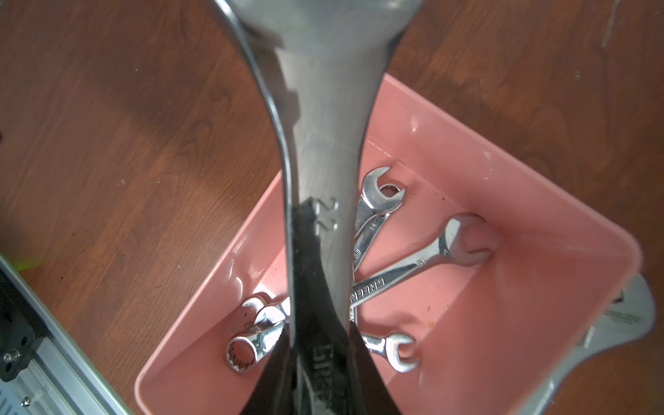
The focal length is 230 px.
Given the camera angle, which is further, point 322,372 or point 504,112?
point 504,112

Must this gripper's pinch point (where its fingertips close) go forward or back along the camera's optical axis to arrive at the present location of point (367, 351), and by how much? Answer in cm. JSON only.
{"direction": "back", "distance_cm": 3.0}

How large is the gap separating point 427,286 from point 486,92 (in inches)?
6.18

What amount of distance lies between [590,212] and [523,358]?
7.1 cm

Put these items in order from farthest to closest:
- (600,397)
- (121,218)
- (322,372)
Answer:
(121,218), (600,397), (322,372)

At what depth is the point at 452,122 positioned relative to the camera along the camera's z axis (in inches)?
4.56

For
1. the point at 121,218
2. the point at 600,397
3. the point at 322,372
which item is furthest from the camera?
the point at 121,218

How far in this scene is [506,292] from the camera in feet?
0.482

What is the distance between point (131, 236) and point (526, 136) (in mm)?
376

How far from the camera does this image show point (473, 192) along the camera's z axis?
0.159 metres

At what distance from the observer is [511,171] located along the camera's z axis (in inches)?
4.53

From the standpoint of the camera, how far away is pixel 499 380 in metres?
0.117

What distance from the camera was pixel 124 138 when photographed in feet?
0.817

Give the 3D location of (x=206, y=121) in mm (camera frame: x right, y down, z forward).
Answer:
(-116, -78, 233)

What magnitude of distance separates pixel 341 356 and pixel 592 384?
23.1 centimetres

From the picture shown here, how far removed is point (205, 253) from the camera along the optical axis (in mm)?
227

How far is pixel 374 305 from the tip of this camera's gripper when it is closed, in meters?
0.109

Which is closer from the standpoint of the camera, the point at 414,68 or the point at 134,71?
the point at 414,68

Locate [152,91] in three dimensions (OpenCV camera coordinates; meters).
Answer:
(-0.180, -0.112, 0.245)

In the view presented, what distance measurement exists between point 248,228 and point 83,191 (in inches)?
9.87

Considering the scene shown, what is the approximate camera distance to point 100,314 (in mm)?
244

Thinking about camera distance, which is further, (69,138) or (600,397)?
(69,138)

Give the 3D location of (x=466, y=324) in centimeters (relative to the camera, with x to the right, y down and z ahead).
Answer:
(9.8, 7.6, 15.8)

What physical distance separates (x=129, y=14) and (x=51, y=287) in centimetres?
29.3

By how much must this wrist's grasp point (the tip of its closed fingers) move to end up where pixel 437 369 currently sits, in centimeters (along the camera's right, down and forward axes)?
(7.6, 5.2, 6.0)

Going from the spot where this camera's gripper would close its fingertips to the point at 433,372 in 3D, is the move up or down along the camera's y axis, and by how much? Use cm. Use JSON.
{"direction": "down", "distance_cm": 5.5}

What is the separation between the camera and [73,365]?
0.807ft
